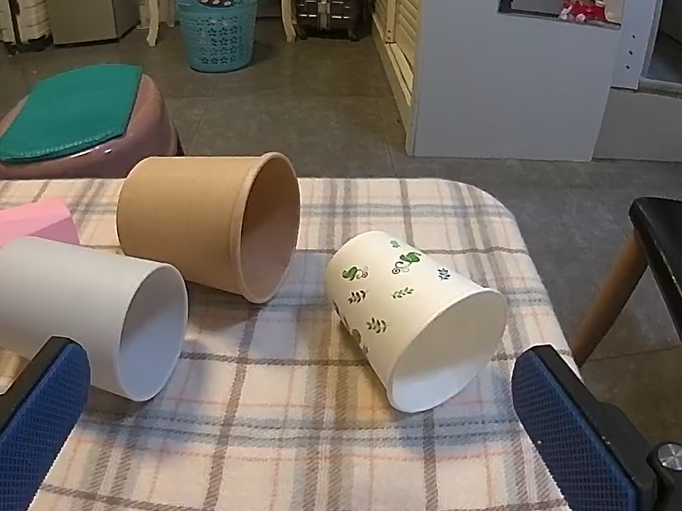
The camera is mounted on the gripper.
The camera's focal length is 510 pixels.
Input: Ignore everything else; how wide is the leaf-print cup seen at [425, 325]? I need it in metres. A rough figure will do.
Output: Looks like 0.06 m.
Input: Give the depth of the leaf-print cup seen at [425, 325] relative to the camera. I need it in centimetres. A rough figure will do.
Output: It's roughly 20 cm from the lens.
